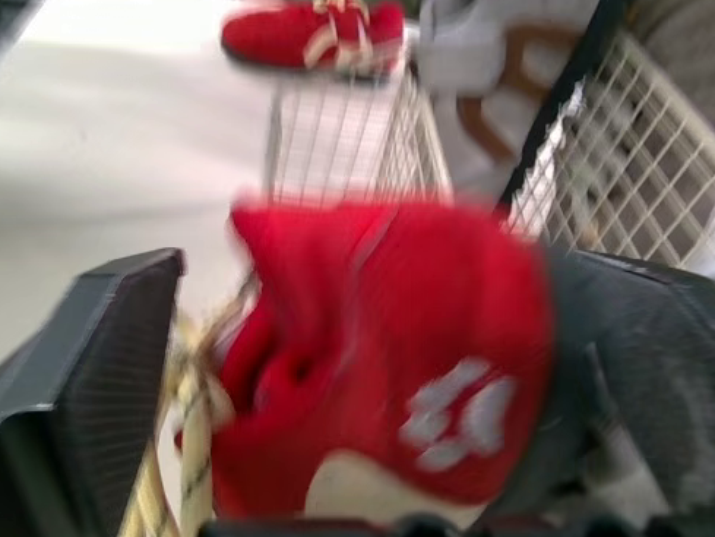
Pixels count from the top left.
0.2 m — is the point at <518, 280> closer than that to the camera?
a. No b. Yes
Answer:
b
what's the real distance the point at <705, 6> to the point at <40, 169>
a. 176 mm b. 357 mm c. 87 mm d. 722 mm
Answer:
b
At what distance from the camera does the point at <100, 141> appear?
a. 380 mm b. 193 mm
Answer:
a
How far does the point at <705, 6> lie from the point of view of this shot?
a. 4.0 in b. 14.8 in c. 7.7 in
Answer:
c
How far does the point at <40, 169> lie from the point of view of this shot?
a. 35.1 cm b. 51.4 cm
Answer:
a
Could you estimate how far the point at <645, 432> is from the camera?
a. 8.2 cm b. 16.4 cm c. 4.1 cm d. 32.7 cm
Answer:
a
